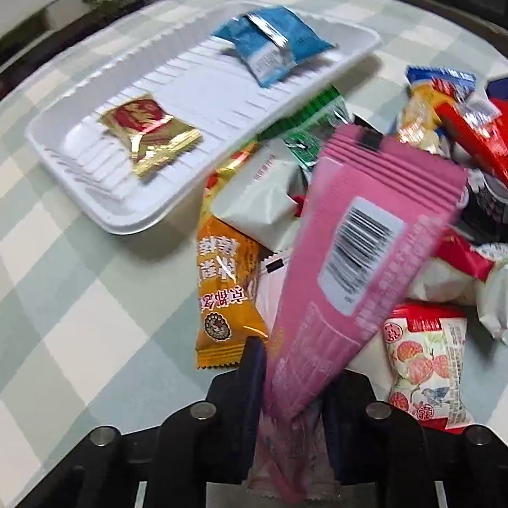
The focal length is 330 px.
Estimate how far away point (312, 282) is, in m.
0.076
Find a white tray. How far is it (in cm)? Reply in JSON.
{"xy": [193, 72], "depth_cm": 24.8}
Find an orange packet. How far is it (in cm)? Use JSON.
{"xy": [226, 254], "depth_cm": 14.0}
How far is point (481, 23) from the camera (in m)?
1.419
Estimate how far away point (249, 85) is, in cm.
23.5
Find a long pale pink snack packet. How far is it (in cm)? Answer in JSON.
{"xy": [381, 198], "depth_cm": 6.1}
